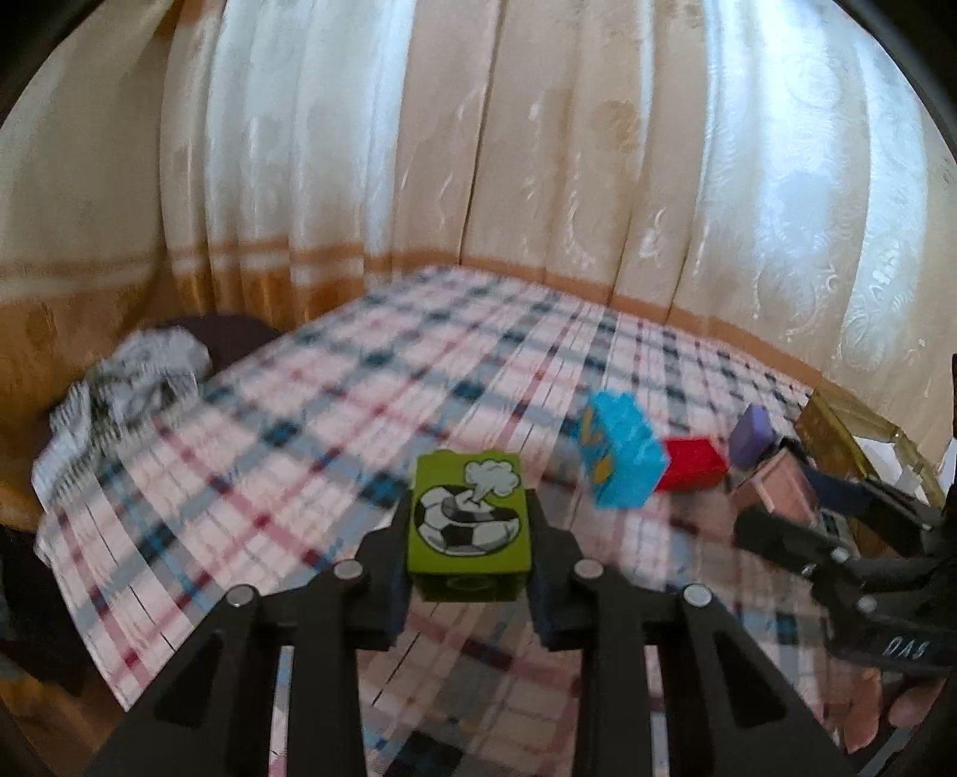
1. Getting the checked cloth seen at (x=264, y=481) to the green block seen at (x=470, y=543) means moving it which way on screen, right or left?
right
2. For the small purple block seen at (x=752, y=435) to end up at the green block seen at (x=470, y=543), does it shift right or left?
left
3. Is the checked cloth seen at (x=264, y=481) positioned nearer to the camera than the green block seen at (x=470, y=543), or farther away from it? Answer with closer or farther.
farther
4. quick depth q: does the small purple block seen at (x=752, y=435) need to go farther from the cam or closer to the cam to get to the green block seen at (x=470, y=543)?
closer
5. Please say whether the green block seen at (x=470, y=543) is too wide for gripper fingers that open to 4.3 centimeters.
No
